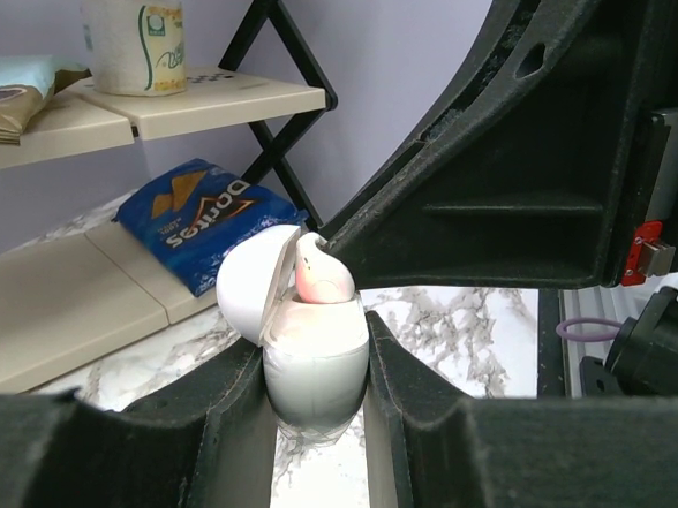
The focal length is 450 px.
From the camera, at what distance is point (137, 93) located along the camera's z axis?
1.606ft

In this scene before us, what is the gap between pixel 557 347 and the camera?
0.516 metres

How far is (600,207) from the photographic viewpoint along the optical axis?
0.119 meters

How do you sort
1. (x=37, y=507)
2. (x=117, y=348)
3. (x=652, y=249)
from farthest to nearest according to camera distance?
(x=117, y=348)
(x=652, y=249)
(x=37, y=507)

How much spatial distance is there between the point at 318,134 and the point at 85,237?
36.8cm

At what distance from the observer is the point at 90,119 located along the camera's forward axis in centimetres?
38.7

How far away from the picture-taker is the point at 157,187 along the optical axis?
2.265 feet

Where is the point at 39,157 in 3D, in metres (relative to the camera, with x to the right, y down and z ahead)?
(-0.232, -0.075, 0.350)

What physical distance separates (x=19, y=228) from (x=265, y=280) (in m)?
0.694

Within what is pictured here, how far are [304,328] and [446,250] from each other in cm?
5.4

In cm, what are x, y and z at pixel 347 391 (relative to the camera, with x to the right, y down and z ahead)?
(0.2, 2.9, 9.6)

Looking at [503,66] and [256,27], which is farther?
[256,27]

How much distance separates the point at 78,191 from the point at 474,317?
2.057 ft

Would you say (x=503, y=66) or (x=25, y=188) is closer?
(x=503, y=66)

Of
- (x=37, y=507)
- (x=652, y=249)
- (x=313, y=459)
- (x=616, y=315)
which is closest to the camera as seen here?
(x=37, y=507)

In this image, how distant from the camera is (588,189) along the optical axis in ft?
0.402

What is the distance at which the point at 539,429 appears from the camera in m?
0.032

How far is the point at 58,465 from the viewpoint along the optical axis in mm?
37

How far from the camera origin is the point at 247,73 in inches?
26.84

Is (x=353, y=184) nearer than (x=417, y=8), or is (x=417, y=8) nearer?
(x=417, y=8)

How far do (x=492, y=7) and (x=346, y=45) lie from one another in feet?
1.744

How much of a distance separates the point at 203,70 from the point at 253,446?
2.151ft

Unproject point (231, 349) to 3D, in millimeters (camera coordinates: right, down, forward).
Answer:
(-26, 23, 108)
